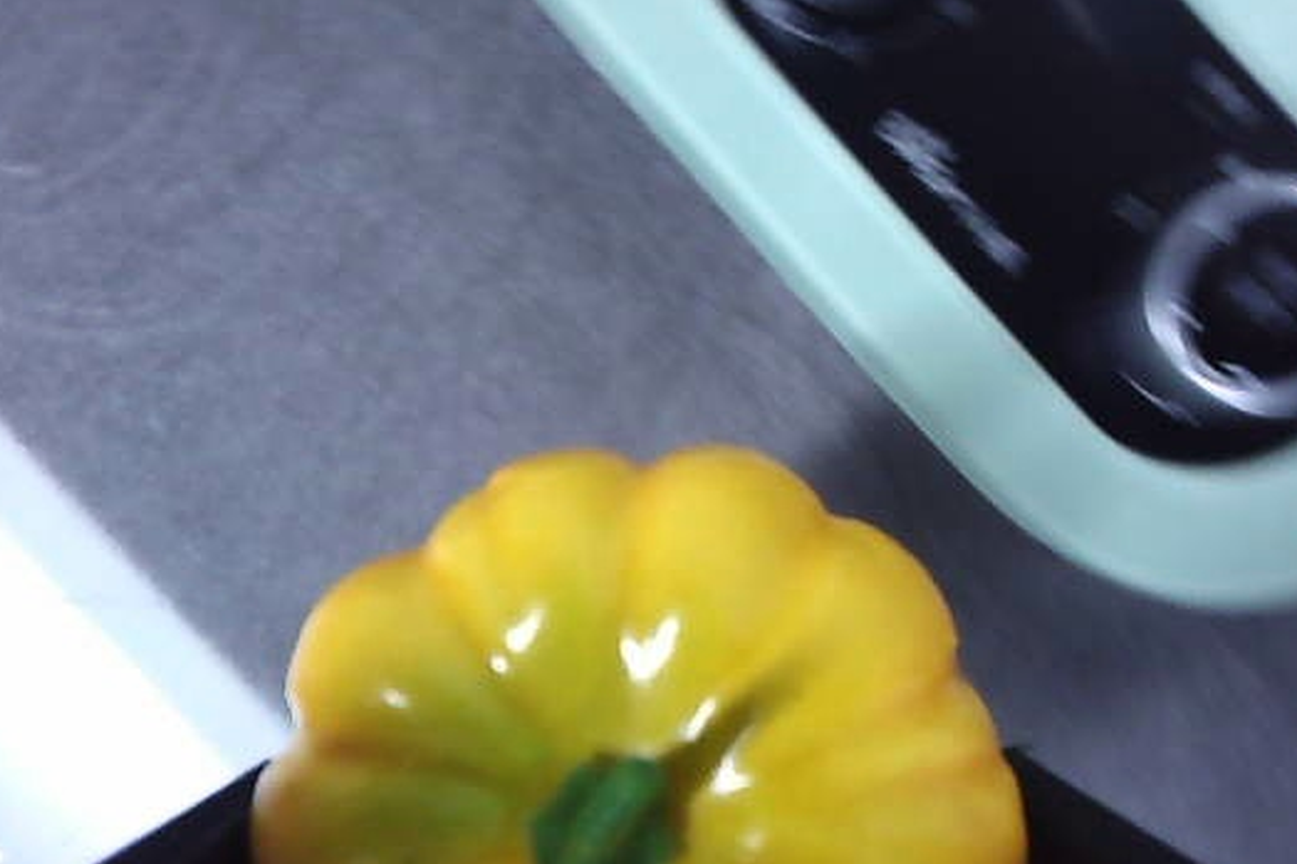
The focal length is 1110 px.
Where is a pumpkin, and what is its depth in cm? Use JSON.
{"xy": [644, 778], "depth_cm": 9.1}
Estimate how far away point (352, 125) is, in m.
0.239
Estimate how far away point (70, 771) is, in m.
0.258
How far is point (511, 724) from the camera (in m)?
0.096
